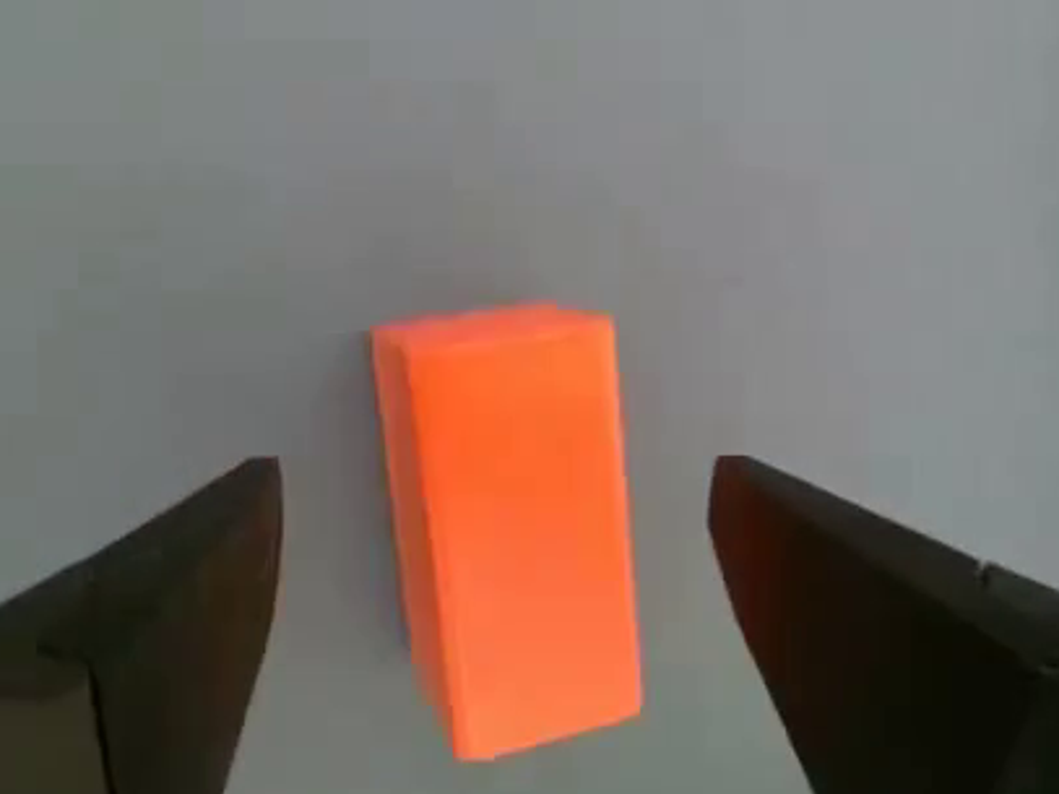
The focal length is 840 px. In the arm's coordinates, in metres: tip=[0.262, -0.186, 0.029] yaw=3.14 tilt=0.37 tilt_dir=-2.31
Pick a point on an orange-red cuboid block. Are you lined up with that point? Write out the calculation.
Orange-red cuboid block: at (508, 521)
Spot straight below the gripper: (482, 476)
Gap right in the picture ~ 0.004 m
Gap up in the picture ~ -0.007 m
Picture right, in the arm's axes = (cos(yaw), sin(yaw)) = (cos(3.14), sin(3.14)) = (-1.000, 0.002)
Picture up, in the arm's axes = (-sin(yaw), cos(yaw)) = (-0.002, -1.000)
Move = gap right * picture right + gap up * picture up = 0.004 * (-1.000, 0.002) + (-0.007) * (-0.002, -1.000) = (-0.004, 0.007) m
New position = tip + move = (0.262, -0.186) + (-0.004, 0.007) = (0.258, -0.179) m
Length of the move = sqrt((-0.004)**2 + 0.007**2) = 0.008 m
Lined up (within 0.02 m)? 0.008 < 0.02, so yes
